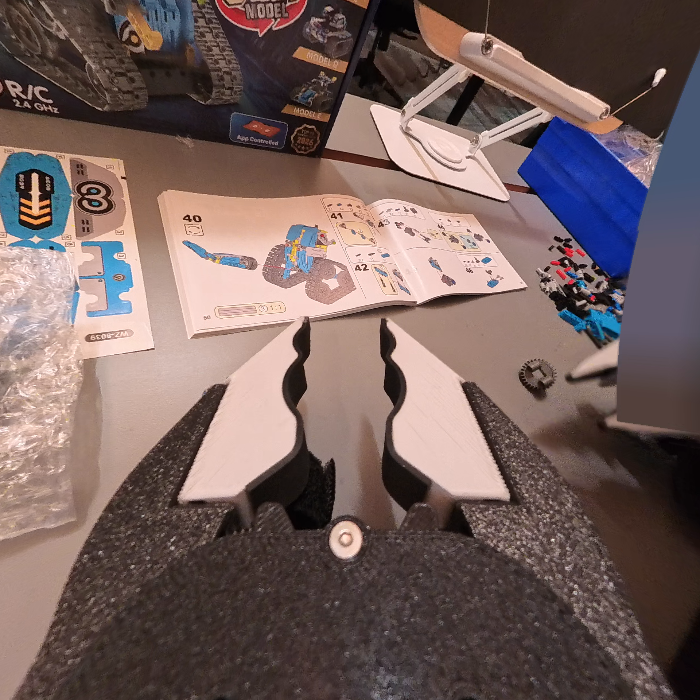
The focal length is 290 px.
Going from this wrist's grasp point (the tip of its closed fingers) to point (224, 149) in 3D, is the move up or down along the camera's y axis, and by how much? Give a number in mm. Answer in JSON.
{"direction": "up", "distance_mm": 174}

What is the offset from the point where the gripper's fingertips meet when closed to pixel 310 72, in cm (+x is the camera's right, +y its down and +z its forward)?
(-3.3, -22.1, 9.6)

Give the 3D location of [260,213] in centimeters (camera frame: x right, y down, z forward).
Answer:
(-7.6, -11.6, 25.0)

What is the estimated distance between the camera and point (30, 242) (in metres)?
0.172

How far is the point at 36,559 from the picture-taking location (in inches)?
4.58

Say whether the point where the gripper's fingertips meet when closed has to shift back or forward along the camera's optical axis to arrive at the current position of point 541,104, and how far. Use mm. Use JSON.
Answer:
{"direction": "forward", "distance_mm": 184}

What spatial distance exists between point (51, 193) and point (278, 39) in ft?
0.641

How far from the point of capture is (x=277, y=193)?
0.275 meters

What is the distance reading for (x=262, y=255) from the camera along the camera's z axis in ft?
0.751

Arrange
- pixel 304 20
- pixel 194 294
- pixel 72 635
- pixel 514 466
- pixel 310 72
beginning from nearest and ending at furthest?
pixel 72 635 < pixel 514 466 < pixel 194 294 < pixel 304 20 < pixel 310 72

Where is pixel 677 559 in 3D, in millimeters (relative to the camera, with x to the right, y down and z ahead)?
(267, 171, 239)

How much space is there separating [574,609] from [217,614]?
0.055 metres

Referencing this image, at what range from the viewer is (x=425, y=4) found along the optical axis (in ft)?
0.831

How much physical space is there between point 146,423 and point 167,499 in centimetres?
11.3

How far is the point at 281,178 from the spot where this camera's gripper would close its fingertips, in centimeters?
21.5

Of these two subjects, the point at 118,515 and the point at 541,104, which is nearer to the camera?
the point at 118,515

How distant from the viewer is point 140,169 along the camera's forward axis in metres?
0.228

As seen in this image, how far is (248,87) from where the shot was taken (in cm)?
24.4

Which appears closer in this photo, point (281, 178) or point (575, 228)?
point (281, 178)

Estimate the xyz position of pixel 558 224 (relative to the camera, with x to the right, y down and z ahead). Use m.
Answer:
(0.358, -0.216, 0.504)

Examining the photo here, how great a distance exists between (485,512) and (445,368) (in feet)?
0.159

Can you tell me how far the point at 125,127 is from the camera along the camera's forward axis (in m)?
0.241

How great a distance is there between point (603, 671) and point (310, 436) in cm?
15.2

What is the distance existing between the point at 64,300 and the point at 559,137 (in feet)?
2.218

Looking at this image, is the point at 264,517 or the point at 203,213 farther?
the point at 203,213

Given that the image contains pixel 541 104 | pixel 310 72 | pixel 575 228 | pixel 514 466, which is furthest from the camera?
pixel 575 228

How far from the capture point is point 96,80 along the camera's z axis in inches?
8.26
